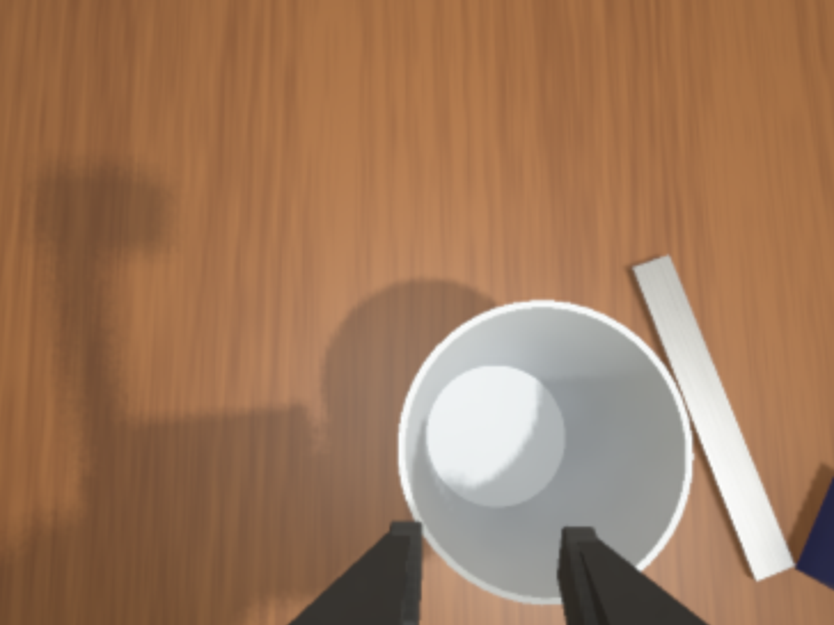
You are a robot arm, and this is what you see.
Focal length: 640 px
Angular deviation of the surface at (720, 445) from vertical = 90°
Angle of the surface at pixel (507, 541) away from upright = 8°
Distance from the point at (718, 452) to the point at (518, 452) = 7 centimeters
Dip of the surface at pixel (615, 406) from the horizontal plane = 82°
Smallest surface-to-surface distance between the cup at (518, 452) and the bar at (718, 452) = 4 centimeters
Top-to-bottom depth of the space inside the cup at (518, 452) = 7 centimeters
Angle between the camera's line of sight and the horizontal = 81°
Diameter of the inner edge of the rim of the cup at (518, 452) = 7 centimeters
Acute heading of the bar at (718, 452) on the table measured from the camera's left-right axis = 71°
